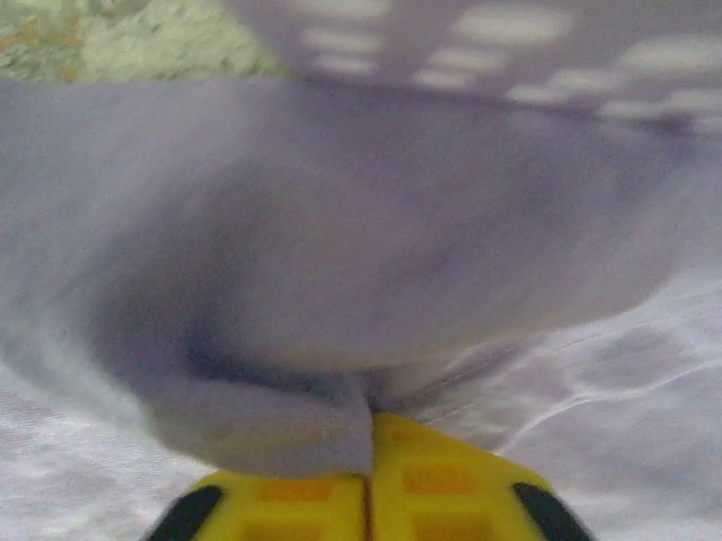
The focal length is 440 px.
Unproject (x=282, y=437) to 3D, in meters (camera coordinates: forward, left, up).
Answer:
(0.073, 0.013, -0.028)

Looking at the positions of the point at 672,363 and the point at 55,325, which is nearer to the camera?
the point at 55,325

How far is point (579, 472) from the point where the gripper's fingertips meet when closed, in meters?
0.056

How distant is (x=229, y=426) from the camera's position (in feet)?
0.241

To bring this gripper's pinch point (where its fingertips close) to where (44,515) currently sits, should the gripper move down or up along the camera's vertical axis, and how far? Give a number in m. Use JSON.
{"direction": "down", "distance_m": 0.025}

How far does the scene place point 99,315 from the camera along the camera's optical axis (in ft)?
0.265

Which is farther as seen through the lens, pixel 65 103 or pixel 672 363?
pixel 672 363

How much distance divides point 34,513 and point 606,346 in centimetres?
14.3

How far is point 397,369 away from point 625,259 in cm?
5.1

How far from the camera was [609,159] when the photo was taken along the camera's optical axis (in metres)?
0.082

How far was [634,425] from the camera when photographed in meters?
0.105

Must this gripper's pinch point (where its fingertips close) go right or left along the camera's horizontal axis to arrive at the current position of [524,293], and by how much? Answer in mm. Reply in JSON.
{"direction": "right", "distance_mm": 30}

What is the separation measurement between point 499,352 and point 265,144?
0.216 feet

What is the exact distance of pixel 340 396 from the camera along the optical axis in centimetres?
8.5

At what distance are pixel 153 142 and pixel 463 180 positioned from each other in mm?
57

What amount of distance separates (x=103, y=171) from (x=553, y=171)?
8.4 cm

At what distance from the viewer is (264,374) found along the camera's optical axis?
8.4cm

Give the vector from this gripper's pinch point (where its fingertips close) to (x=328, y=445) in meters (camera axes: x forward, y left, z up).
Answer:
(-0.018, 0.007, 0.006)

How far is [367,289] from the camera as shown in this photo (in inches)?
3.35

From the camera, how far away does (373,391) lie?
3.79 inches

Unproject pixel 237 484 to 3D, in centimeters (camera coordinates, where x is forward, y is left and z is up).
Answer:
(6.5, 1.9, -3.2)

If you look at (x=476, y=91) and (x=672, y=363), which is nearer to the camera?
(x=476, y=91)

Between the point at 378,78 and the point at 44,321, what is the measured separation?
0.077m

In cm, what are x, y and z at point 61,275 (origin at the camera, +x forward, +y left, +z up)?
(8.3, 5.7, -0.1)

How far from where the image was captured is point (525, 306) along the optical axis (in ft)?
0.278
